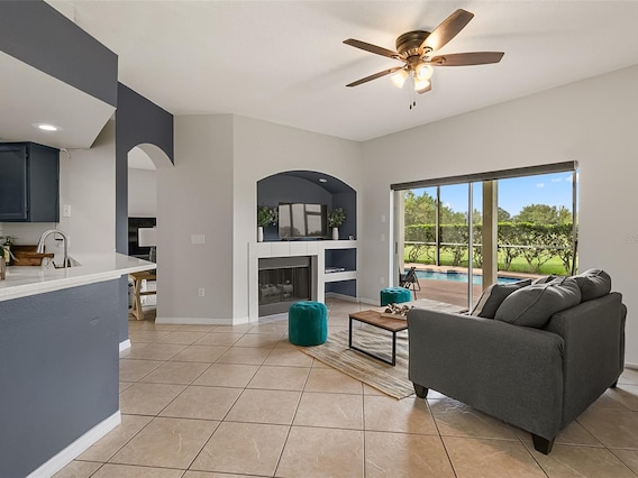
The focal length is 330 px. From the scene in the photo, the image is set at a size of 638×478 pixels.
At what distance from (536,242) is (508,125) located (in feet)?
4.96

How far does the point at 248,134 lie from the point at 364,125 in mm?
1781

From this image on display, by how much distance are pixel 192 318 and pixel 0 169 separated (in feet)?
8.77

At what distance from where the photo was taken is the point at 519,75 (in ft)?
11.6

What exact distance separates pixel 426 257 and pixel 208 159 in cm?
367

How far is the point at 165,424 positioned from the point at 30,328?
1.06 m

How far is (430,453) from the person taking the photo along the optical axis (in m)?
1.97

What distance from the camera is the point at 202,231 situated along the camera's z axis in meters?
4.51

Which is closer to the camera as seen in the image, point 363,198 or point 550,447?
point 550,447

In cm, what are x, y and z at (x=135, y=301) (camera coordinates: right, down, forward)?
(-271, 92, 477)

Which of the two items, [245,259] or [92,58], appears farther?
[245,259]

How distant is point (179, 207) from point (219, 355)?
216 cm

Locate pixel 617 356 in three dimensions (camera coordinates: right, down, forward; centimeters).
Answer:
(230, 91, 266)

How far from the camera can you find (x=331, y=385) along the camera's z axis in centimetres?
281

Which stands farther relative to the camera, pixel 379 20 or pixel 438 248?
pixel 438 248

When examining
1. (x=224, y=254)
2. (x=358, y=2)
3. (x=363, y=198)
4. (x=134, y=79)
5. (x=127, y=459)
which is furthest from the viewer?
(x=363, y=198)

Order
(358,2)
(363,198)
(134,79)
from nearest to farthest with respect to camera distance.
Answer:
(358,2) < (134,79) < (363,198)

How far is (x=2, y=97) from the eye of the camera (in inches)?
88.5

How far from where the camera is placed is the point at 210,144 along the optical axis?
4.51m

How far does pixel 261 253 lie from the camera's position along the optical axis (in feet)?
15.7

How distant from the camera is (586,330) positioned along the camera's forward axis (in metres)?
2.17

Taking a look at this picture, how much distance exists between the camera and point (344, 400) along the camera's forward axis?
257 centimetres

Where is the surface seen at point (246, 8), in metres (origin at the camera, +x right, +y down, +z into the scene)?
(-0.52, -1.64, 2.34)
